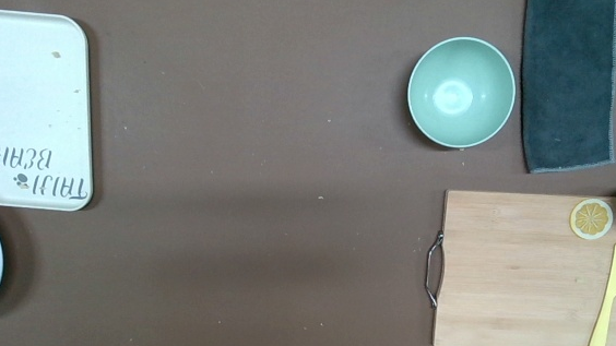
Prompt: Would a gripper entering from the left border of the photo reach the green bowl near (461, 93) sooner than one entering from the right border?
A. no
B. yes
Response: A. no

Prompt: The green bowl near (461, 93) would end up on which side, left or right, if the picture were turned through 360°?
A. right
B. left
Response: A. right

